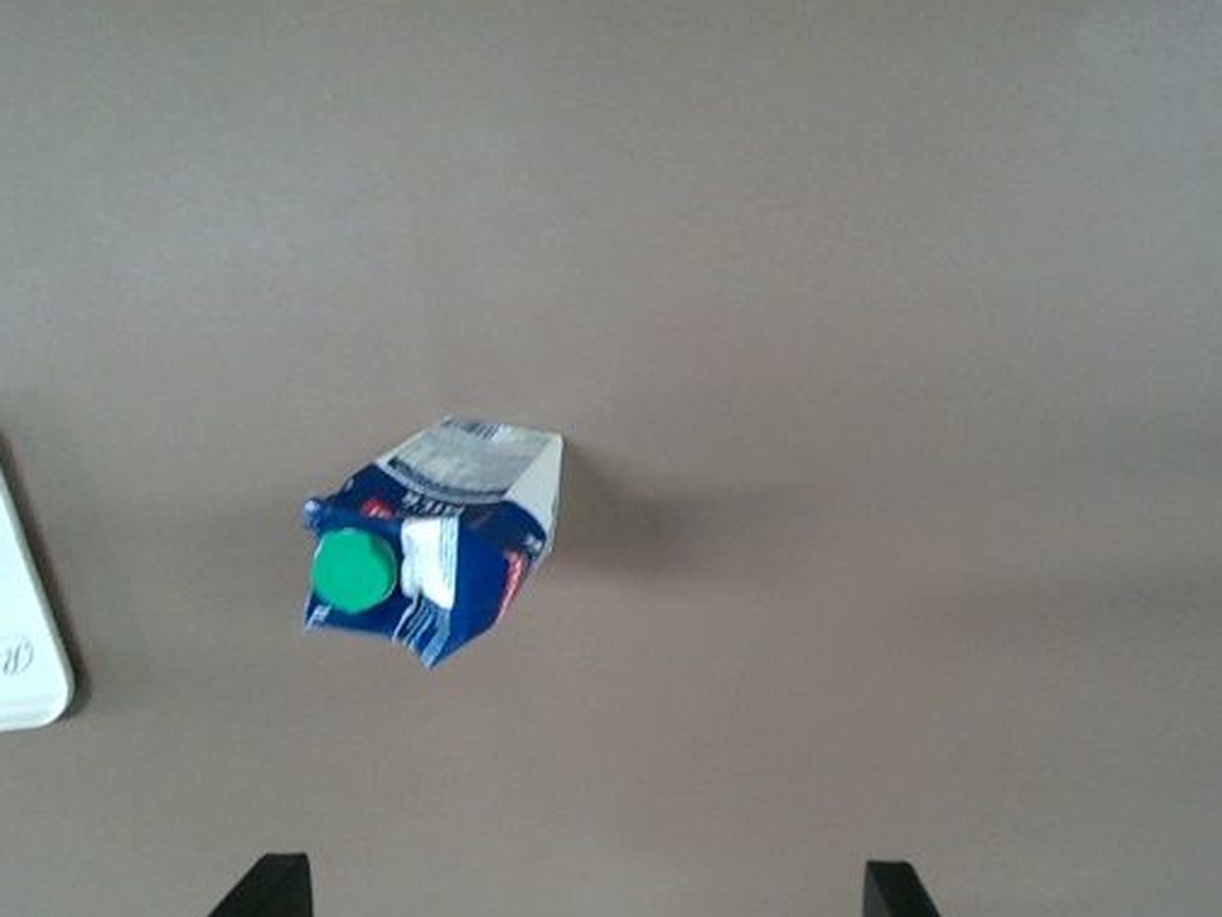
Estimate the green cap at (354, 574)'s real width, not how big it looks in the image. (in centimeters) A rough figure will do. It measures about 3 centimeters.
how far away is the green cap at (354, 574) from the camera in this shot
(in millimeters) 376 millimeters from the camera.
